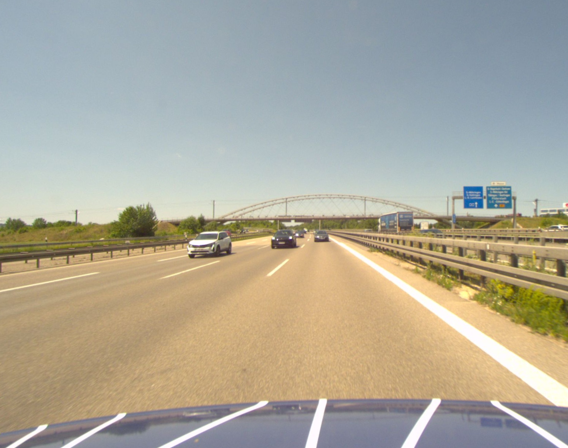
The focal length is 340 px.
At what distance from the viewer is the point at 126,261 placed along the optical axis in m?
22.2

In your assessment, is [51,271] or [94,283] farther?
[51,271]

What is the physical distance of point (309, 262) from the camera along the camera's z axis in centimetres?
1645

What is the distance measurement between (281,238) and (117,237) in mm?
44882

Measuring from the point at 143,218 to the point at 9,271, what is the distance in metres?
48.9

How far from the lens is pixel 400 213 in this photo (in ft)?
161

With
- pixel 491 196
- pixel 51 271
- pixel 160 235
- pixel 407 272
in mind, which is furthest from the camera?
pixel 160 235

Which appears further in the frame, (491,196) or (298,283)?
(491,196)

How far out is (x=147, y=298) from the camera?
926 cm

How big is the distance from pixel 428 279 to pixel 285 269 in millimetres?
6583

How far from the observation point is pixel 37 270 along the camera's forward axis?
60.1ft

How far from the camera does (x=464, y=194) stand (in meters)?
64.8

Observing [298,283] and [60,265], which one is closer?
[298,283]

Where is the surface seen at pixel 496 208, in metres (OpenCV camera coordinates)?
(43.55, -3.27, 63.54)

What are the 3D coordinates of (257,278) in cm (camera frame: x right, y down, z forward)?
(-84, 191, 1171)

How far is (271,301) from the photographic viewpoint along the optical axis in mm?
7981

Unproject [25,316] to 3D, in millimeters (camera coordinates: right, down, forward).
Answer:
(-5425, 1989, 7845)

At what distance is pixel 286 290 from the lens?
30.5 feet

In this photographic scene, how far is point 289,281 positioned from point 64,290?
277 inches

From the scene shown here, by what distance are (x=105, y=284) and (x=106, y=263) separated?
9.59 m

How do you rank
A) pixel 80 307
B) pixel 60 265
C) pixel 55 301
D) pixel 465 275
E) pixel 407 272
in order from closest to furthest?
pixel 465 275 → pixel 80 307 → pixel 55 301 → pixel 407 272 → pixel 60 265

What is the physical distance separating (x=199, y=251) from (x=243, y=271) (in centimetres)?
781

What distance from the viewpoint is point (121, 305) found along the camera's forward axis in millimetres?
8481
